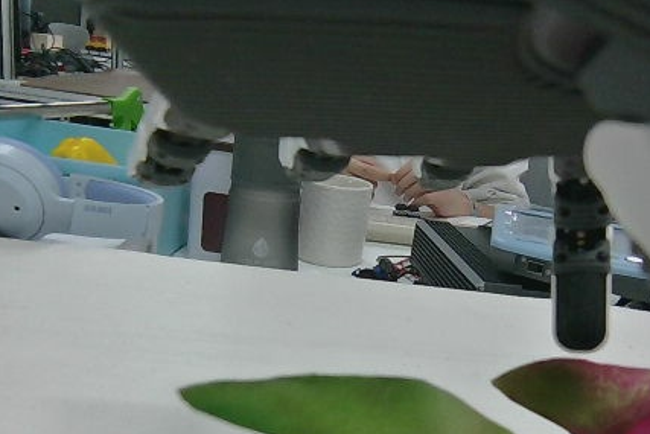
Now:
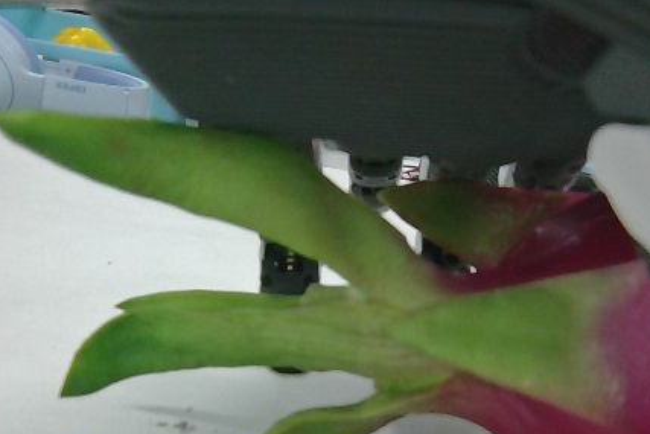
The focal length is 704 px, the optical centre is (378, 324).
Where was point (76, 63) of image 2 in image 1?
[86, 177]
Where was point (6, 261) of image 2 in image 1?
[93, 403]
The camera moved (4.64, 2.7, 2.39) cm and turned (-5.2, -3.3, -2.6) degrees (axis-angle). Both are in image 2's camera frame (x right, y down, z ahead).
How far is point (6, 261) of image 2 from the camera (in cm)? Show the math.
In image 1: (93, 403)
Lens distortion: small
With the camera's turn undone = (93, 403) rotated by (5.2, 3.3, 2.6) degrees = (139, 326)
Parallax in x = 139 - 6 = 133 px
Pixels from centre = 139 - 378 = -239 px
Depth = (focal length * move right - pixels from centre * move ahead) / parallax = (704 * 4.64 - (-239) * 2.39) / 133 = (3266.56 - (-571.21)) / 133 = 3837.77 / 133 = 28.9 cm
